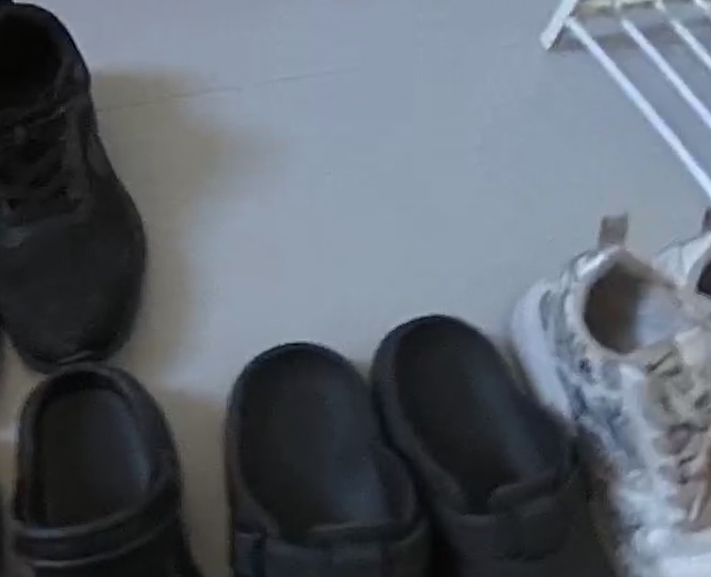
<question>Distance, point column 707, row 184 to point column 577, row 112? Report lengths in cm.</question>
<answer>Roughly 13.7 centimeters in a straight line.</answer>
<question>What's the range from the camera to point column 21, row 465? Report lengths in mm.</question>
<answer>I'd say 424 millimeters.</answer>
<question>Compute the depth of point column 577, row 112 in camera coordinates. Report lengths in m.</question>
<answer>Point column 577, row 112 sits about 0.727 meters away.</answer>
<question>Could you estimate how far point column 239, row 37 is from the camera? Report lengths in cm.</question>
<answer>Its depth is about 71.1 centimeters.</answer>
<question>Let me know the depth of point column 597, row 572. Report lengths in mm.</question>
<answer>I'd say 449 millimeters.</answer>
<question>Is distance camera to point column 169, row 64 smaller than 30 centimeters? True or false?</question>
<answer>False</answer>
